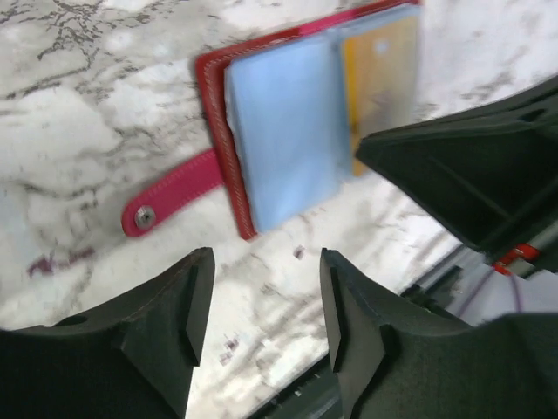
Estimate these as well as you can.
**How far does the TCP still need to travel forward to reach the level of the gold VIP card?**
The approach-axis offset between the TCP and the gold VIP card is 11.0 centimetres.

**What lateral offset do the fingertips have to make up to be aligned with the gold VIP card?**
The sideways correction needed to align the end effector with the gold VIP card is 6.3 centimetres to the right.

